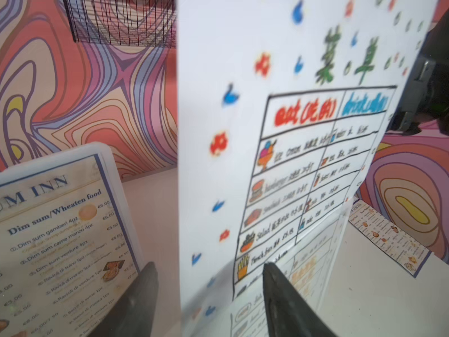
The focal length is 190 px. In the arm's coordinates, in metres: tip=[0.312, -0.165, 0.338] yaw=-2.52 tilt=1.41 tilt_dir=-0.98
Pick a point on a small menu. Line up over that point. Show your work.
Small menu: at (38, 246)
Going straight down, the gripper lands at: (208, 272)
Gap right in the image ≈ -0.162 m
Gap up in the image ≈ 0.063 m
Image right, in the arm's axes = (cos(yaw), sin(yaw)) = (cos(-2.52), sin(-2.52)) = (-0.813, -0.582)
Image up, in the arm's axes = (-sin(yaw), cos(yaw)) = (0.582, -0.813)
Move = gap right × image right + gap up × image up = -0.162 × (-0.813, -0.582) + 0.063 × (0.582, -0.813) = (0.168, 0.043) m
New position = tip + move = (0.312, -0.165) + (0.168, 0.043) = (0.480, -0.122) m
Length of the move = √(0.168² + 0.043²) = 0.173 m
Lined up already (within 0.02 m)? 0.173 ≥ 0.02, so no
